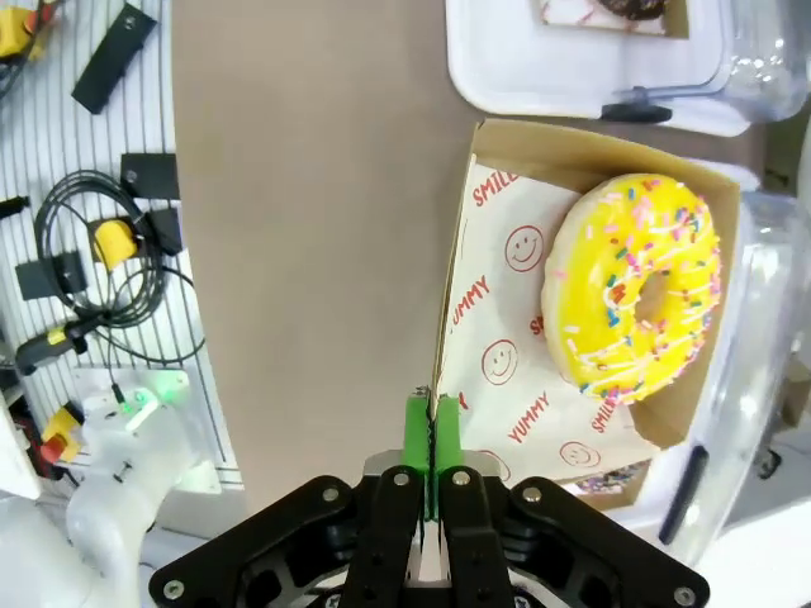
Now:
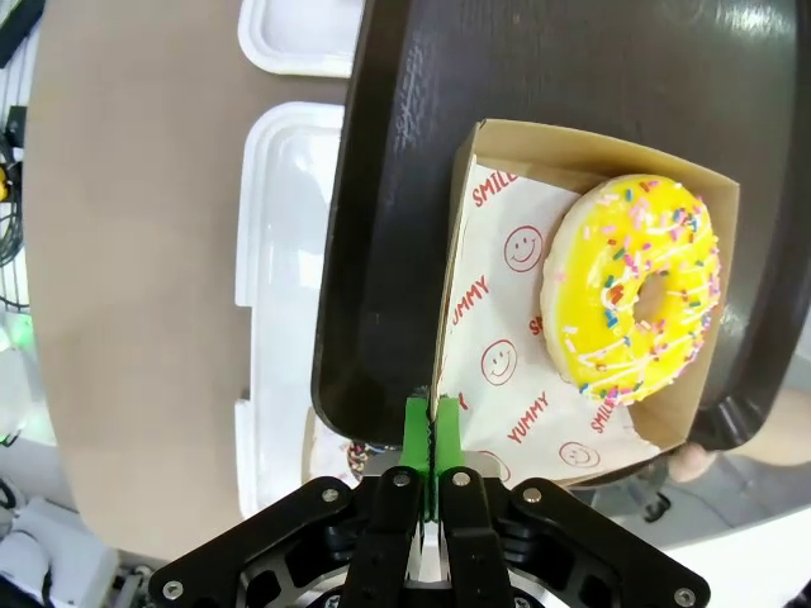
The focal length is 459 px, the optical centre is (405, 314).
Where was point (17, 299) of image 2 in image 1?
[161, 355]
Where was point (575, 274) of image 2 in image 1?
moved
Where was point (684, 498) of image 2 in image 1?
[791, 452]
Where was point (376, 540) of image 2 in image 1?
on the gripper
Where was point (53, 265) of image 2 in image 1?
[242, 326]
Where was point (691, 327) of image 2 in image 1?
moved
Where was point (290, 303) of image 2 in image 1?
hidden
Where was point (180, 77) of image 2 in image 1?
[379, 117]
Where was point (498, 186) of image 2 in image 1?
moved
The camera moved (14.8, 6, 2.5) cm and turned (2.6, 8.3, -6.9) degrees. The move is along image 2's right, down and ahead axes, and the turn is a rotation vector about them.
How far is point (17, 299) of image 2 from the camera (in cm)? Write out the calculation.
Same point in image 1: (161, 355)
Lens distortion: too large to triangulate
Estimated depth ≈ 52.4 cm
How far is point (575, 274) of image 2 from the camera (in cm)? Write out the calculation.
Same point in image 1: it moved, so can't triangulate
Estimated depth ≈ 13.9 cm
